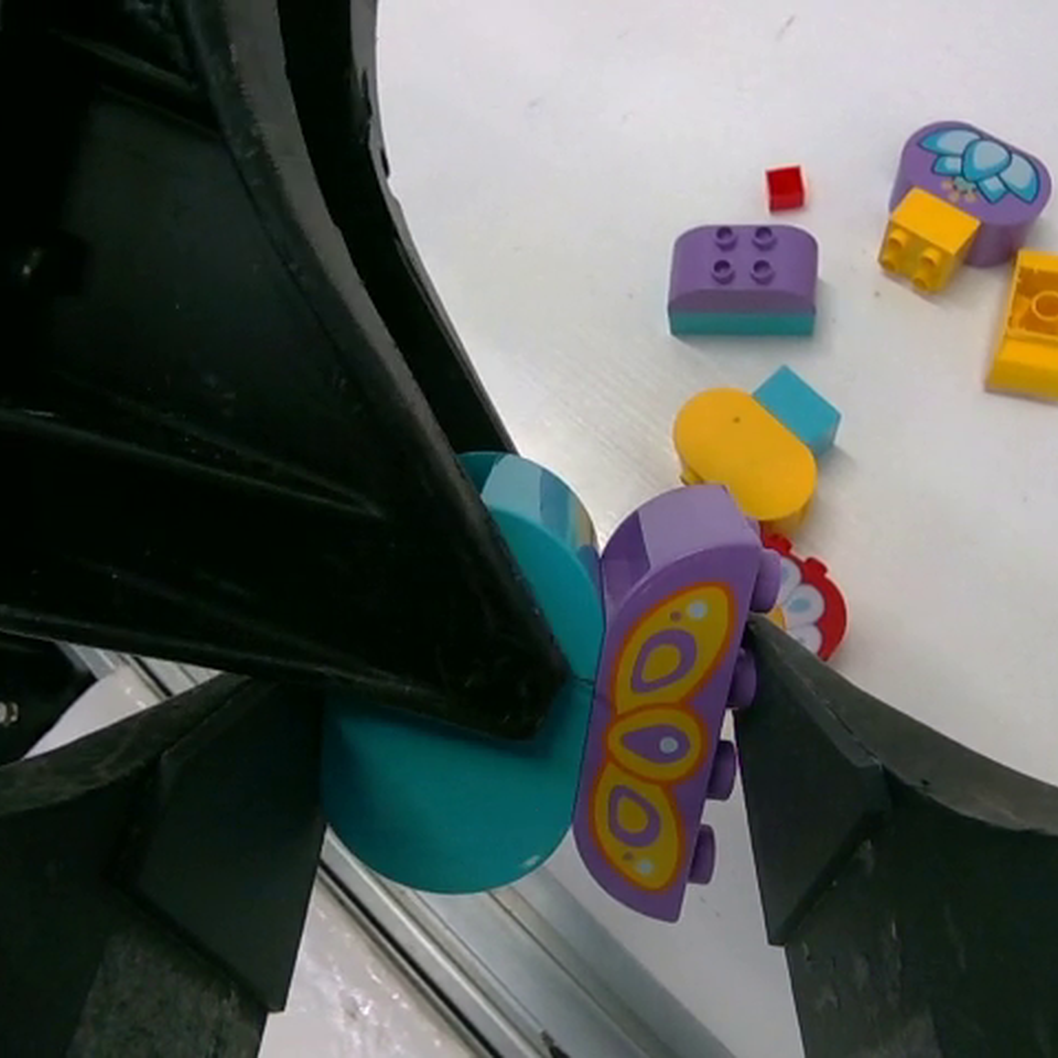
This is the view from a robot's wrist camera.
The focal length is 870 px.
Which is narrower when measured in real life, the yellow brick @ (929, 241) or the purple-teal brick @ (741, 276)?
the yellow brick

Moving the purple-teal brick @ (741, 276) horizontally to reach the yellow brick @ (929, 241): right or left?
right

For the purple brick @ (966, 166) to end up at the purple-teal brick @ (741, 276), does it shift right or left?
left

